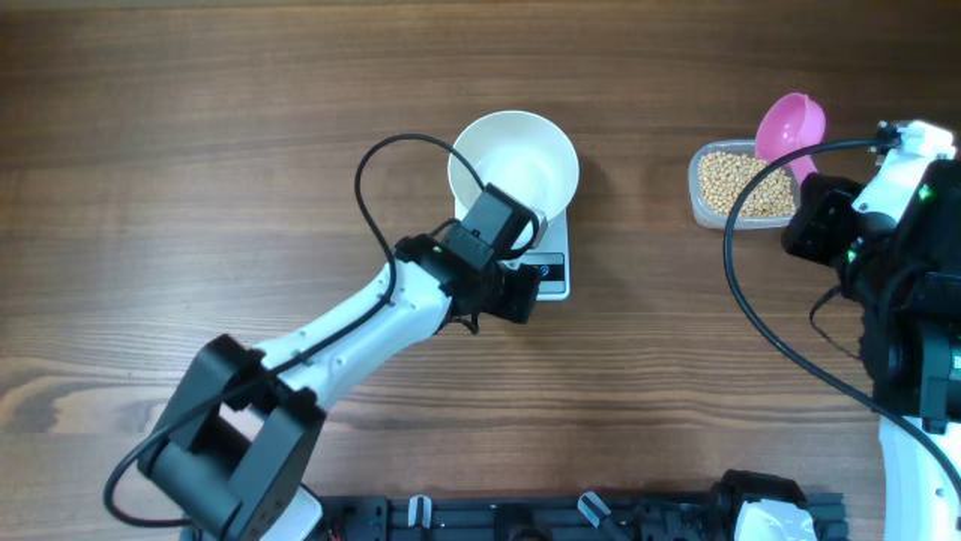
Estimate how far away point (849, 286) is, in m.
0.53
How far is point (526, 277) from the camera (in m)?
0.76
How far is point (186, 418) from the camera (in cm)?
44.1
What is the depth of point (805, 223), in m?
0.56
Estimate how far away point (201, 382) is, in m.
0.44
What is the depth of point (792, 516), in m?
0.65
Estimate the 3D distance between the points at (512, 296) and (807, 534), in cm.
36.4
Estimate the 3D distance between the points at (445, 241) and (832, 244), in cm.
33.5
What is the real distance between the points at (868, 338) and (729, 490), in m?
0.31
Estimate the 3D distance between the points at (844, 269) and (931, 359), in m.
0.13
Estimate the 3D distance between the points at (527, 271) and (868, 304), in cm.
34.5
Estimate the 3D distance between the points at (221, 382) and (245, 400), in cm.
4.3
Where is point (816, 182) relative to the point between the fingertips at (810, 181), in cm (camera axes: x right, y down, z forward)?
-0.6, 0.5, -2.5
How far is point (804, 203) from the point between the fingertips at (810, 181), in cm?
3.2
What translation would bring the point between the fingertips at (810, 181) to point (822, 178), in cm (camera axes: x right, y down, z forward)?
-0.5, 0.2, -3.3
